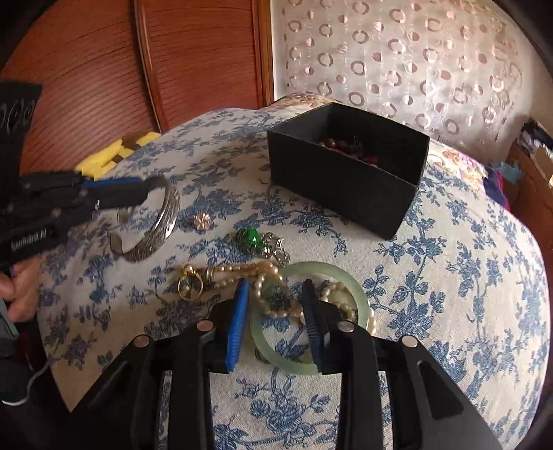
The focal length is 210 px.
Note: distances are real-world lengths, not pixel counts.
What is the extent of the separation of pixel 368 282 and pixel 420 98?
201.2 cm

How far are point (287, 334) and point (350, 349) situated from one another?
5.9 cm

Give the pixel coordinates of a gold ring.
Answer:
(190, 285)

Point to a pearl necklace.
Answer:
(266, 270)

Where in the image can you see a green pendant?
(249, 237)

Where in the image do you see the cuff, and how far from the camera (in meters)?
(162, 225), 0.104 meters

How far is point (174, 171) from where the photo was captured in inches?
9.41

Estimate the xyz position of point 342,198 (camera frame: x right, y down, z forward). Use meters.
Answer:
(0.053, -0.028, 0.163)

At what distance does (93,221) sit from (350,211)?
0.945 ft

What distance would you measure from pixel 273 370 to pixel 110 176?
0.352 metres

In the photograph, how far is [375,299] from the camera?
12.8 cm

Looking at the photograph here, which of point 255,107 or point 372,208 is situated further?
point 255,107

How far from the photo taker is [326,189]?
169mm

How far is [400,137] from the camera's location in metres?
0.193

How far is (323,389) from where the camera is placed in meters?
0.094

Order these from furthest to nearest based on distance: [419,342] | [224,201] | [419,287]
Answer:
1. [224,201]
2. [419,287]
3. [419,342]

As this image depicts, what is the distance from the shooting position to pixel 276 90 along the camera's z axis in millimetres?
1967

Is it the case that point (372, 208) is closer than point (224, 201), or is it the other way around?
point (372, 208)

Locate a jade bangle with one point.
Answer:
(286, 356)

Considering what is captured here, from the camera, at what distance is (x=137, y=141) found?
0.499 metres

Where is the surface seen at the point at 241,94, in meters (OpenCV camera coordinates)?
(-0.195, -0.797, 1.025)

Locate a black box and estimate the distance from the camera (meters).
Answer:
[339, 187], 0.158 meters

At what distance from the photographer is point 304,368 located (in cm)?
9.9
